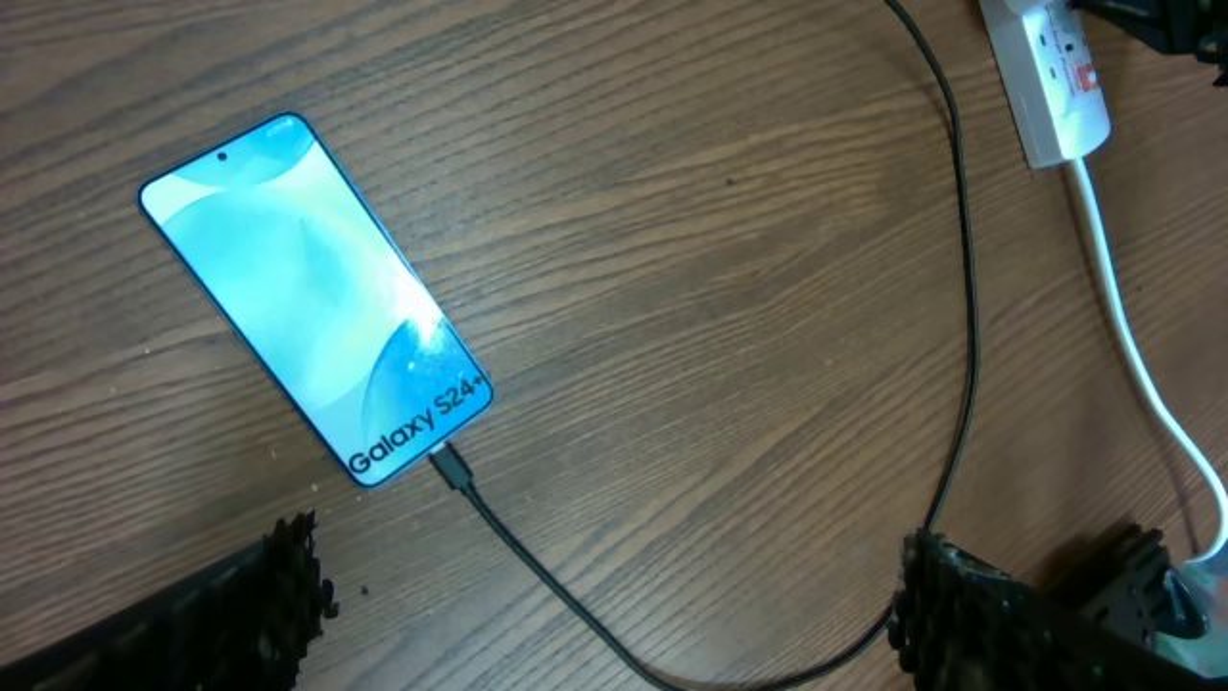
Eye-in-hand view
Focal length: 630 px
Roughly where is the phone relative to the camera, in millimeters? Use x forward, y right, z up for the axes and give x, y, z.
(264, -152, 58)
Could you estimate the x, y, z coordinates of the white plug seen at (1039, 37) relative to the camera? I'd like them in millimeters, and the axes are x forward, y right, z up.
(407, 279, 204)
